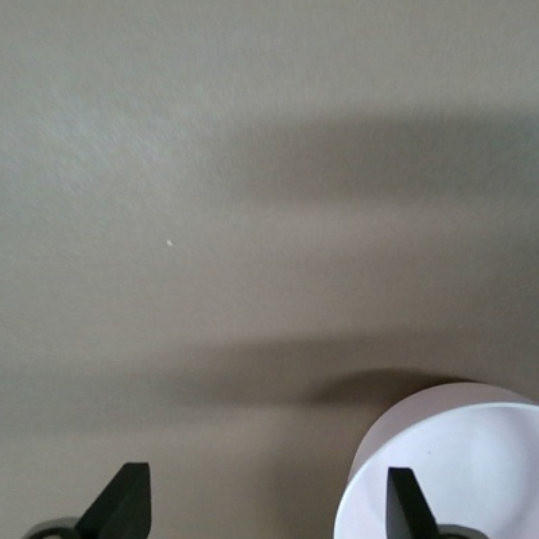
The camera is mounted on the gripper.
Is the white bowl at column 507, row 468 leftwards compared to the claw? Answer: No
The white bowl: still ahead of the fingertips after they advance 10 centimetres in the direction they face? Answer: No
